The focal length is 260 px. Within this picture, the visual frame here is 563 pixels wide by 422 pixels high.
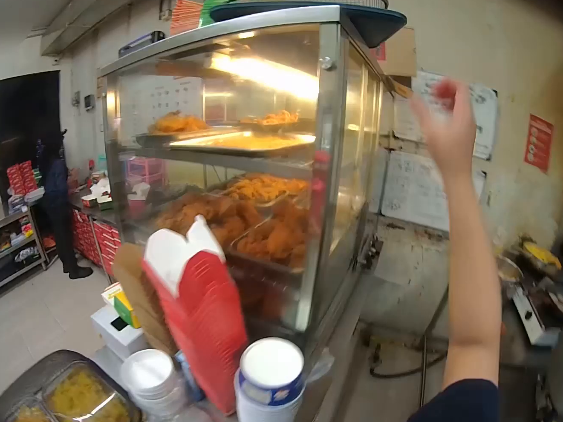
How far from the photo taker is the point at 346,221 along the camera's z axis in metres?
0.631

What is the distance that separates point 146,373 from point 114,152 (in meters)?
0.563

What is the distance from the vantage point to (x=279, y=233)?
20.53 inches

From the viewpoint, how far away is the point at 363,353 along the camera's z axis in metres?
1.501

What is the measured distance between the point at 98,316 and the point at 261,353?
56.1 cm

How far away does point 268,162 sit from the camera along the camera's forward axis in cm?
41.0

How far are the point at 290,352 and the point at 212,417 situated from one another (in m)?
0.314

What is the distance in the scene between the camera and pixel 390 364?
139.8 cm

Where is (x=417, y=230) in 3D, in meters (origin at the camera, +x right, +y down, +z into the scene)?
(0.801, 0.104, 1.402)

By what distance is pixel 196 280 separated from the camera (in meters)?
0.325

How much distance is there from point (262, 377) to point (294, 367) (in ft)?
0.185

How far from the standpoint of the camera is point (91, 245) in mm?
1887

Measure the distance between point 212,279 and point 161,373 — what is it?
33.9cm

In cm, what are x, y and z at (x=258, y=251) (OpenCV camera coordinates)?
(-4.6, 8.2, 52.5)

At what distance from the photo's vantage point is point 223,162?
0.479 m

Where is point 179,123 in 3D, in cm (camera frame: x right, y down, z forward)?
(-25.1, -21.9, 59.3)

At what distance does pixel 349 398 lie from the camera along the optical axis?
3.970 ft
